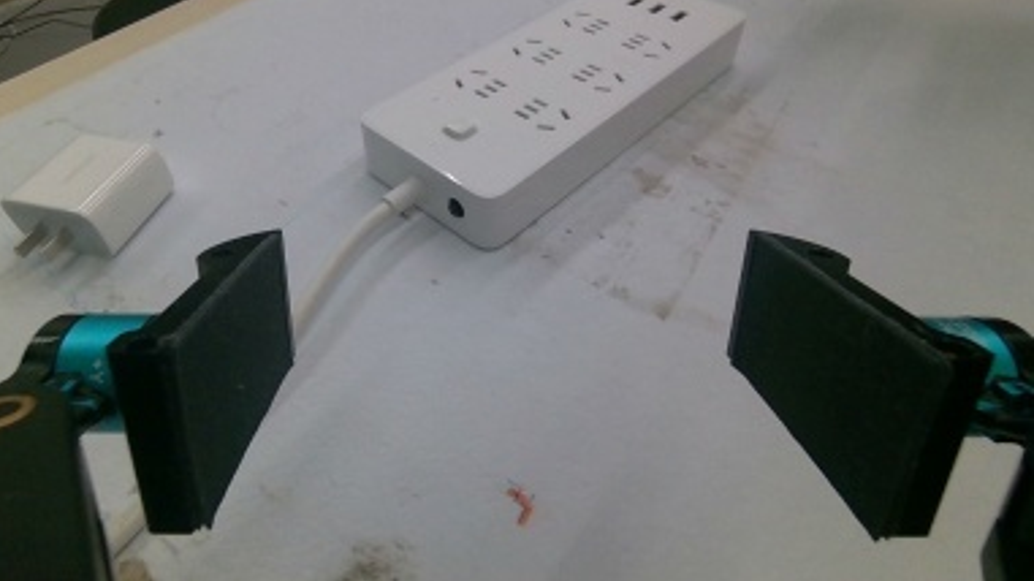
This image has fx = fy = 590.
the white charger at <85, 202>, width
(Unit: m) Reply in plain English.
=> The real width of the white charger at <85, 202> is roughly 0.07 meters.
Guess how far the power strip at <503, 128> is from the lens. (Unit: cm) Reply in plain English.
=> The depth of the power strip at <503, 128> is 26 centimeters.
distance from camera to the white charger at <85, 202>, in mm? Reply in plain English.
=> From where the picture was taken, the white charger at <85, 202> is about 239 millimeters away.
